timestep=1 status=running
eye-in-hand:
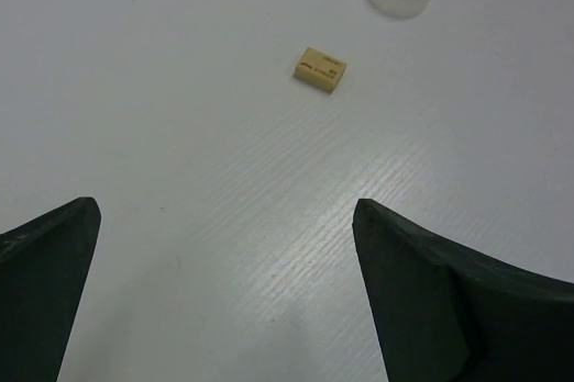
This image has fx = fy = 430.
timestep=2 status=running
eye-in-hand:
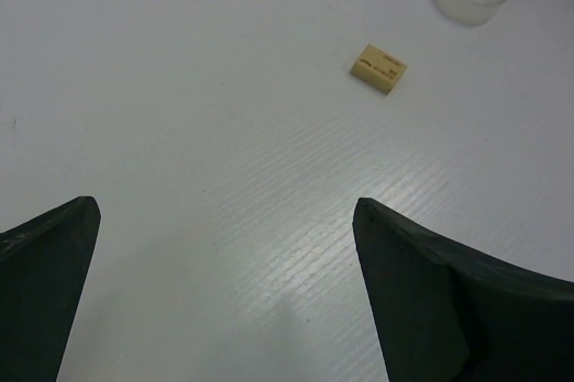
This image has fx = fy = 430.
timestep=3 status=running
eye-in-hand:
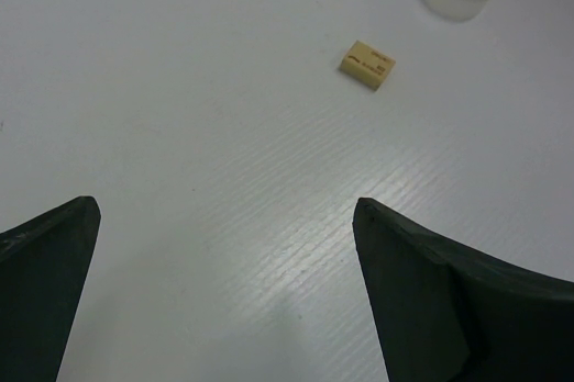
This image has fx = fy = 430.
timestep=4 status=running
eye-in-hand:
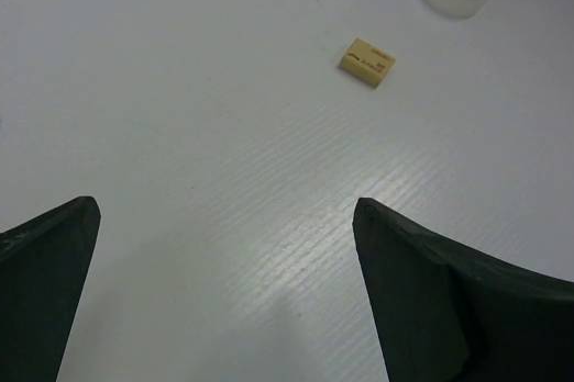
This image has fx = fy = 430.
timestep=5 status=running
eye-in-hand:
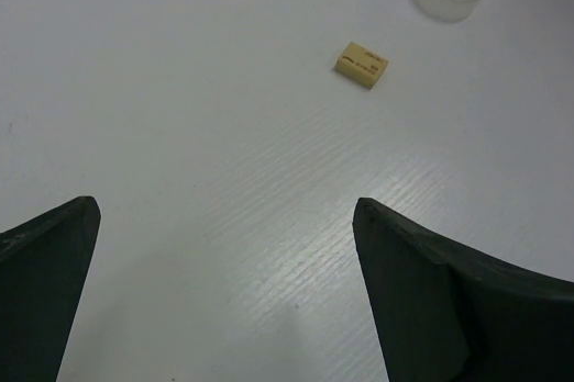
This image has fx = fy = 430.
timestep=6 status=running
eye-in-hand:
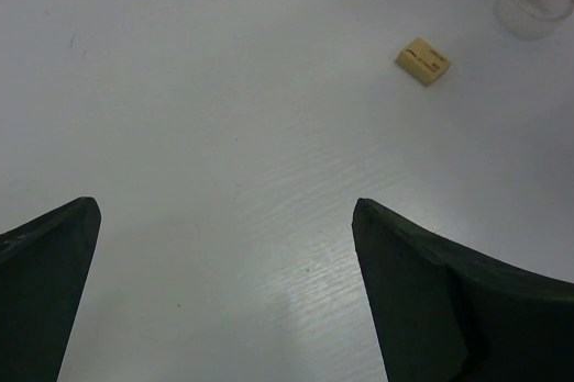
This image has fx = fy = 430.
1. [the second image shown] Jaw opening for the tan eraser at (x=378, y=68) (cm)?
3.1 cm
